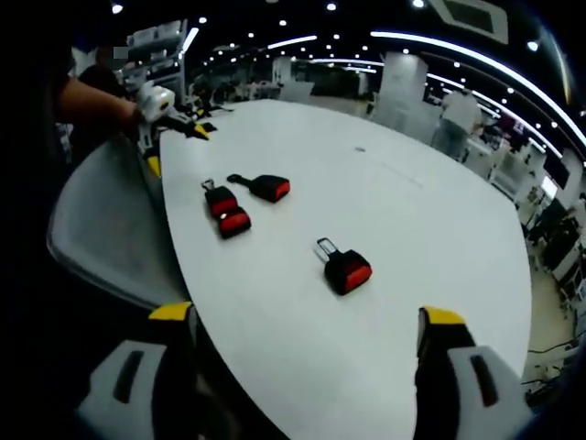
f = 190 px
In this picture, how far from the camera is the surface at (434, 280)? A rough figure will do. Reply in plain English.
It's 24 cm away.
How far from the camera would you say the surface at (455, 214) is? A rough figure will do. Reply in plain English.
Maybe 38 cm.
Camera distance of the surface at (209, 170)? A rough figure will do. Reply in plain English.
Maybe 46 cm.
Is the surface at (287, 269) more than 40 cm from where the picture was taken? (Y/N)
N
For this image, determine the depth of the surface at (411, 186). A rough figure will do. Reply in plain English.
Somewhere near 46 cm.
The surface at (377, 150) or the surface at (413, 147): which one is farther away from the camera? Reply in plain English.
The farther one is the surface at (413, 147).
